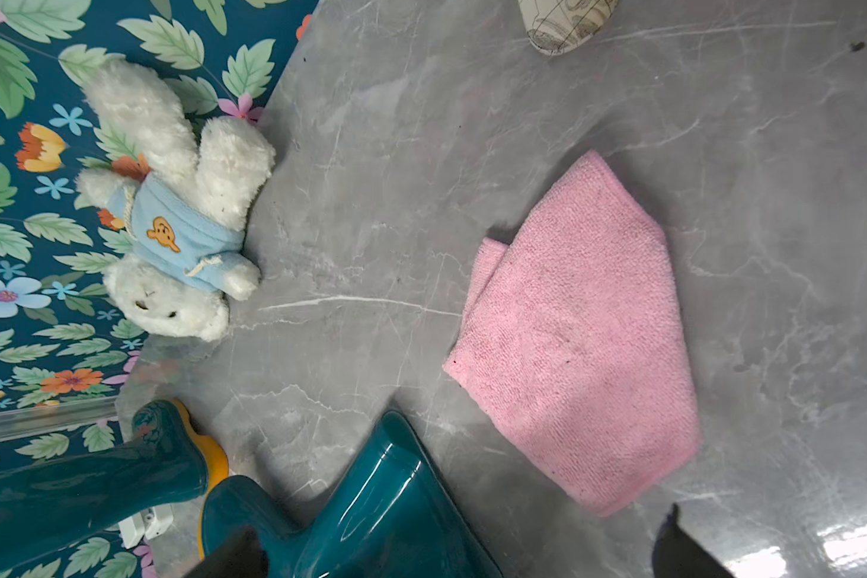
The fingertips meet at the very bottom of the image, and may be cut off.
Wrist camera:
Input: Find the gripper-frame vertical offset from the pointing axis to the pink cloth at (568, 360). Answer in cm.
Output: It's 4.7 cm down.
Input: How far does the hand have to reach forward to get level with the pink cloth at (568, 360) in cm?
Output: The pink cloth is 15.6 cm ahead.
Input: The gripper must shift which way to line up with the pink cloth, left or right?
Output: Right!
